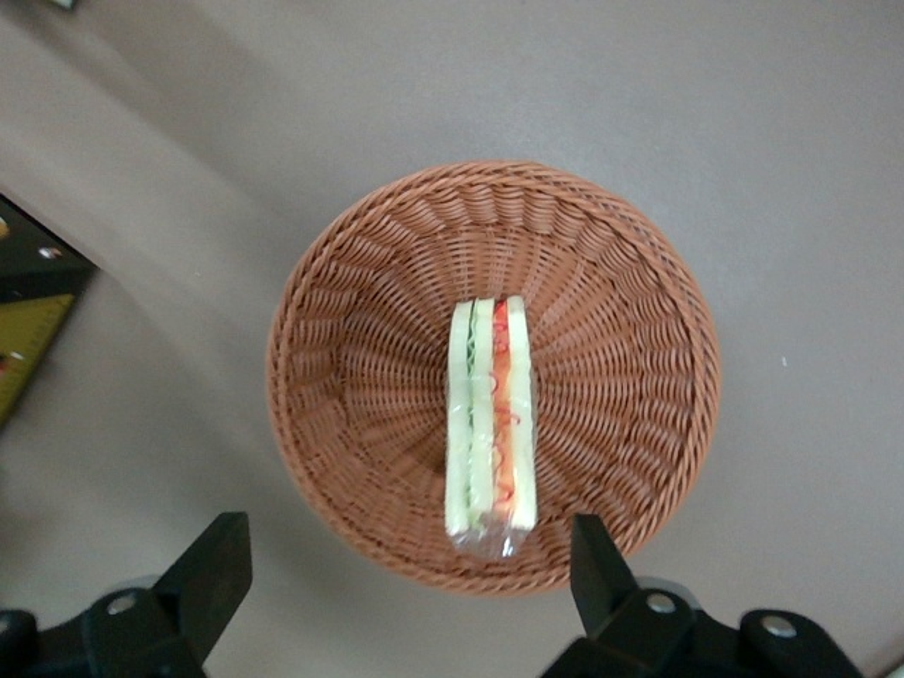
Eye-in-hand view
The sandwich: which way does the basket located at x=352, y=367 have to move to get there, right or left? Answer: right
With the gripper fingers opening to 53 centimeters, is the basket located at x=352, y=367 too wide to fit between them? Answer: no
